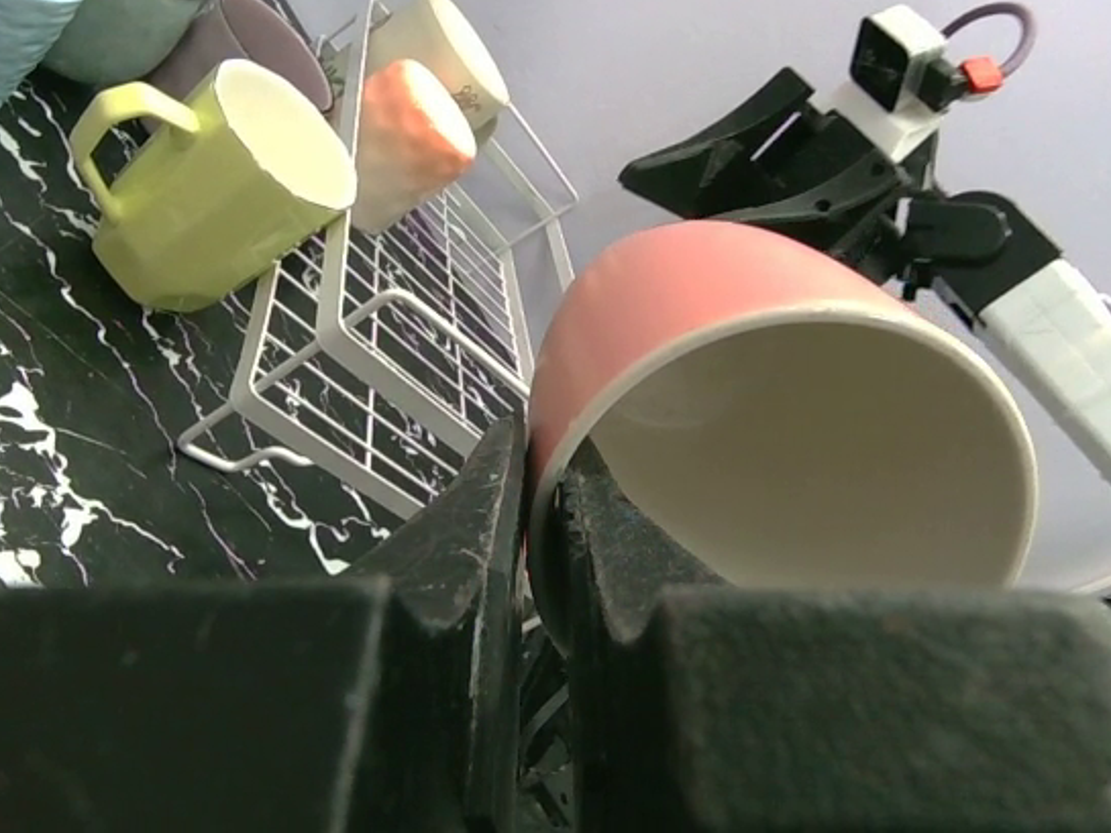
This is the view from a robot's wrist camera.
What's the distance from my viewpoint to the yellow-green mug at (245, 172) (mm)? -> ~334 mm.
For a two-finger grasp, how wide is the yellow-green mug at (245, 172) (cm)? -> ~12.1 cm.
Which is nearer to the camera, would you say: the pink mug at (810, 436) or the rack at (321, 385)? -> The pink mug.
